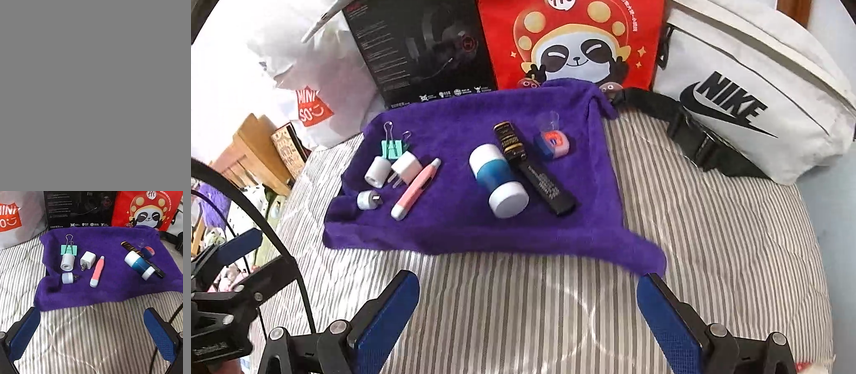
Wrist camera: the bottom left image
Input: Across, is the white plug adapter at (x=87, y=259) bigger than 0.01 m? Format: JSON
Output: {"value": true}
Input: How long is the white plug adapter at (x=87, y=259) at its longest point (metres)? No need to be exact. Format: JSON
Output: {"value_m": 0.05}
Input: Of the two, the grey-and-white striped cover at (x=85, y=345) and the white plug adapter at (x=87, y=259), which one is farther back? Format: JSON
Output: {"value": "white plug adapter"}
